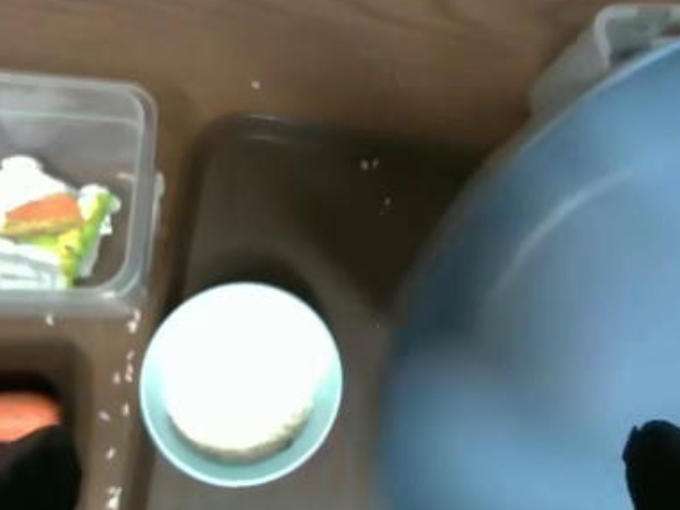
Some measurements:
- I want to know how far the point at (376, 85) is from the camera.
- 0.484 m
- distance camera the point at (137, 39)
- 0.466 m
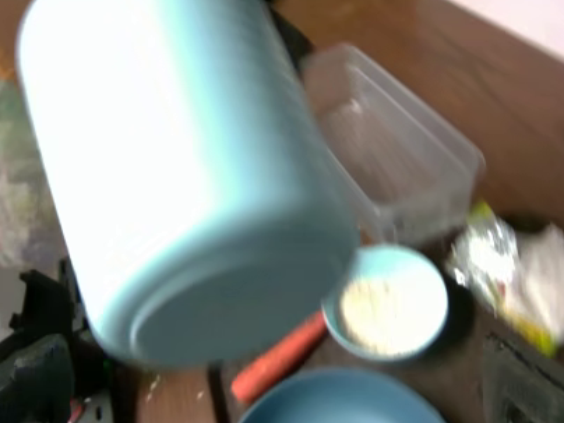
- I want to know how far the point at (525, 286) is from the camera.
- 0.434 m
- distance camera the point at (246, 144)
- 0.082 m
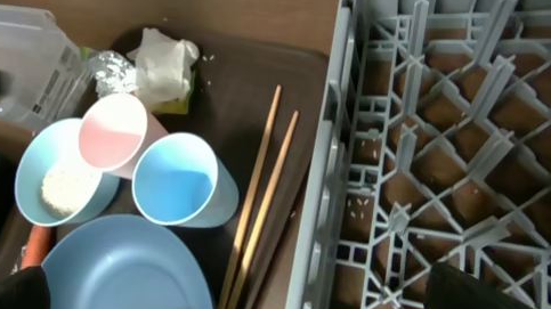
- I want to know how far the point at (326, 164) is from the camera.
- 0.255 m
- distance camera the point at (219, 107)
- 0.402 m
